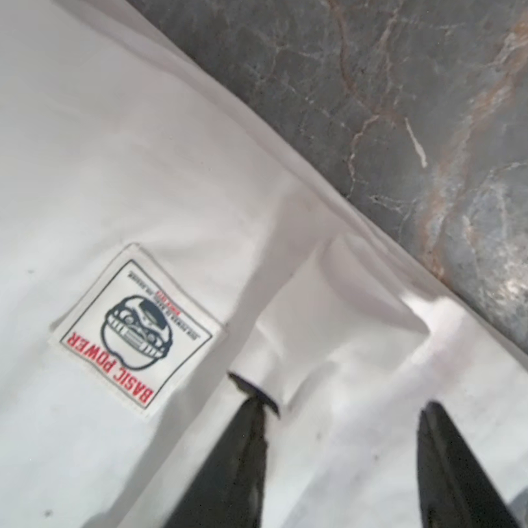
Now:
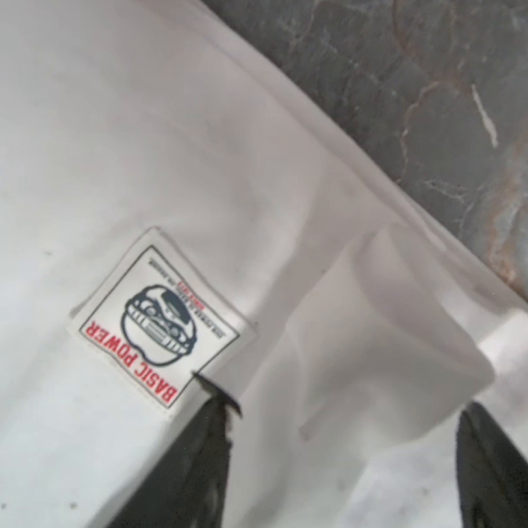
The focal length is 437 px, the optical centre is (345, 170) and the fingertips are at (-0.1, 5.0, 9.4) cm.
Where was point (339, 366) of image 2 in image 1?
[306, 357]
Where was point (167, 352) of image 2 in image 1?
[144, 356]
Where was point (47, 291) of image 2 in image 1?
[28, 306]
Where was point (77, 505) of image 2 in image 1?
[52, 513]
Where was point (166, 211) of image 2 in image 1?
[145, 229]
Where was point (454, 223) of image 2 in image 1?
[394, 230]
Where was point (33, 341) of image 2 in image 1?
[12, 355]
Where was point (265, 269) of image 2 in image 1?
[236, 275]
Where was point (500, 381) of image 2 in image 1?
[434, 358]
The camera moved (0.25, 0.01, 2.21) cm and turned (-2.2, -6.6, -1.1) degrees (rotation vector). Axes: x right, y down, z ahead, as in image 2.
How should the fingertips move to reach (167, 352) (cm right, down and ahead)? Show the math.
Same point in image 1: (144, 356)
Lens distortion: small
Without the rotation = (144, 356) rotated by (2.2, 6.6, 1.1) degrees = (202, 326)
Shift in x = 202 − 167 = 35 px
Pixels from centre = 202 − 345 = -143 px
Depth = (focal length × move right − pixels from centre × move ahead) ÷ shift = (437 × 0.25 − (-143) × 2.21) ÷ 35 = (109.25 − (-316.03)) ÷ 35 = 425.28 ÷ 35 = 12.2 cm
Right of the camera ≈ -4.9 cm
Down from the camera ≈ 4.7 cm
From the fingertips = (right, down, depth) − fingertips = (-4.9, 4.7, 12.2) − (-0.1, 5.0, 9.4) = (-4.8, -0.3, 2.8) cm
Would the fingertips close on that exact spot? no
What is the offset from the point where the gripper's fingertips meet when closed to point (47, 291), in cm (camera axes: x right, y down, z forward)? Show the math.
Same point in image 1: (28, 306)
Lens distortion: small
Without the rotation = (28, 306) rotated by (2.2, 6.6, 1.1) degrees = (100, 274)
Shift in x = 100 − 47 = 53 px
Pixels from centre = 100 − 345 = -245 px
Depth = (focal length × move right − pixels from centre × move ahead) ÷ shift = (437 × 0.25 − (-245) × 2.21) ÷ 53 = (109.25 − (-541.45)) ÷ 53 = 650.7 ÷ 53 = 12.3 cm
Right of the camera ≈ -8.4 cm
Down from the camera ≈ 3.2 cm
From the fingertips = (right, down, depth) − fingertips = (-8.4, 3.2, 12.3) − (-0.1, 5.0, 9.4) = (-8.3, -1.8, 2.9) cm
Would the fingertips close on that exact spot? no
